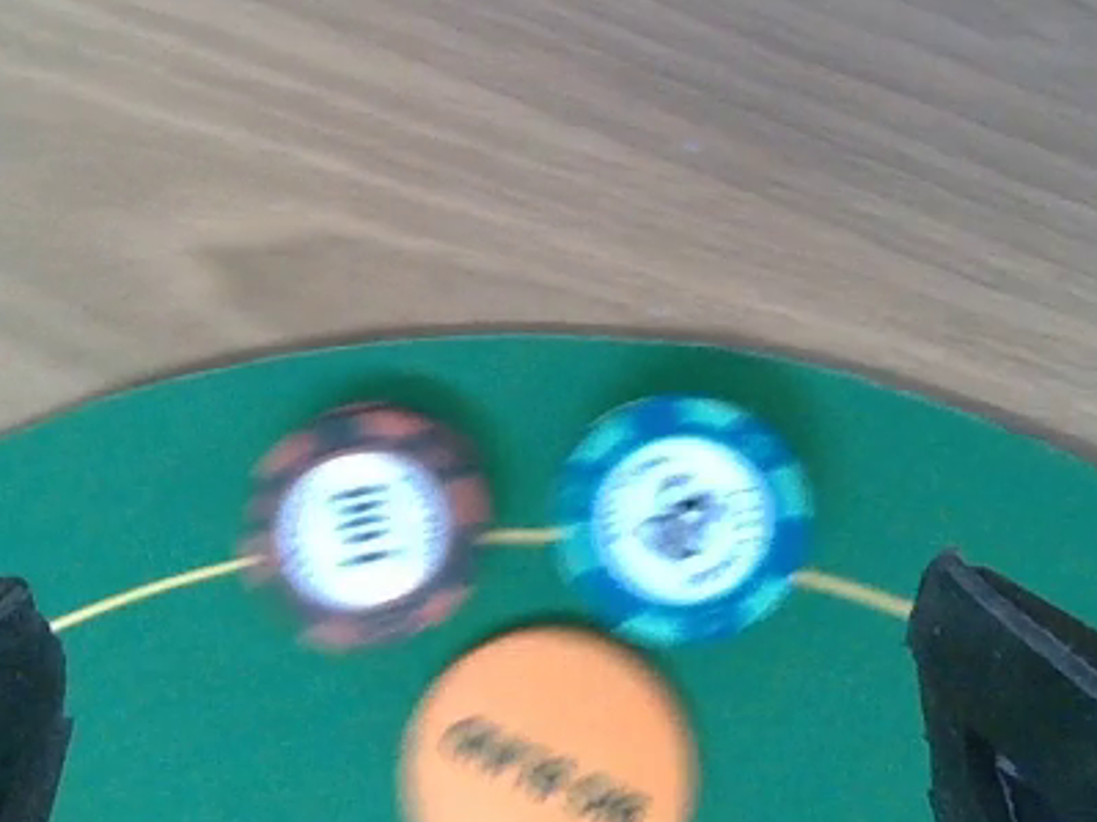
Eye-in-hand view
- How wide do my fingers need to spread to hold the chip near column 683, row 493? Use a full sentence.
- For the chip near column 683, row 493, the width is 1.6 inches.
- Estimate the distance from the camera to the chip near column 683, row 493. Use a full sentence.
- The z-distance from the camera to the chip near column 683, row 493 is 7.0 inches.
